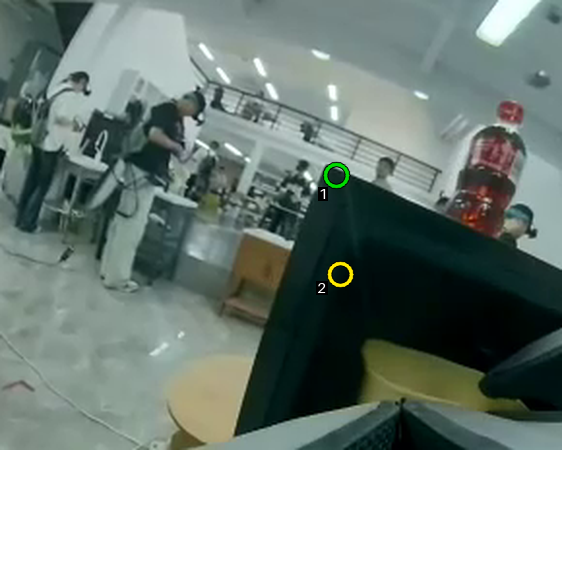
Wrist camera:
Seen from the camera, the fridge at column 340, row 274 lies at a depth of 18 cm.
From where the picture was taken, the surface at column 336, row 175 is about 18 cm away.
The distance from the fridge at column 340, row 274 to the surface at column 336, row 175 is 6 cm.
